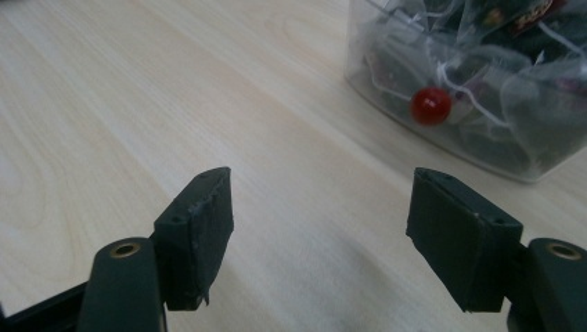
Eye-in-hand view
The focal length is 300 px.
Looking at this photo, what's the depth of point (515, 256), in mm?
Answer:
~65 millimeters.
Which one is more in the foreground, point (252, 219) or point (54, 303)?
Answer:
Point (54, 303).
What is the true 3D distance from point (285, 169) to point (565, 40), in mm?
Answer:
~136 millimeters.
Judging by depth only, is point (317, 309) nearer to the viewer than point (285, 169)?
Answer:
Yes.
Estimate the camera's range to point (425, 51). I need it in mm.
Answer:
~151 millimeters.
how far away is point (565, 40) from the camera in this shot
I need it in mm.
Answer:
~130 millimeters.
